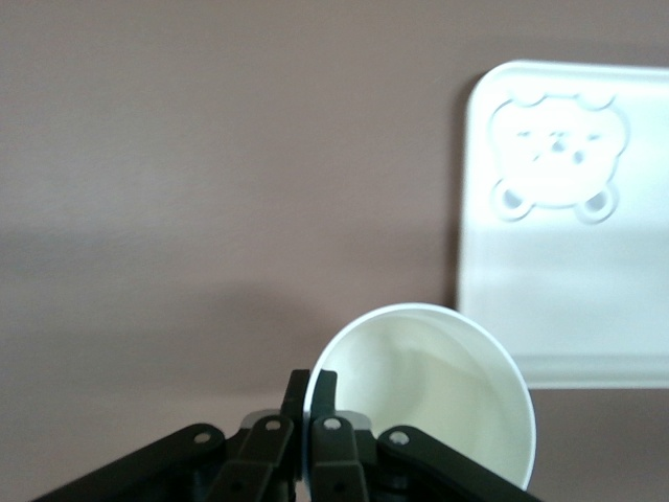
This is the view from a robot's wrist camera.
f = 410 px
Given the tray seen at (564, 314) and the point at (415, 471), return the one farther from the camera.
The tray seen at (564, 314) is the more distant one.
Tell which is farther away: the point at (298, 414) or the point at (99, 139).
The point at (99, 139) is further away.
Is the point at (423, 91) in excess of 34 cm from the lens?
No
Could you tell me how far apart the point at (240, 179) and the tray seen at (564, 314) really are?
That's roughly 24.3 cm.
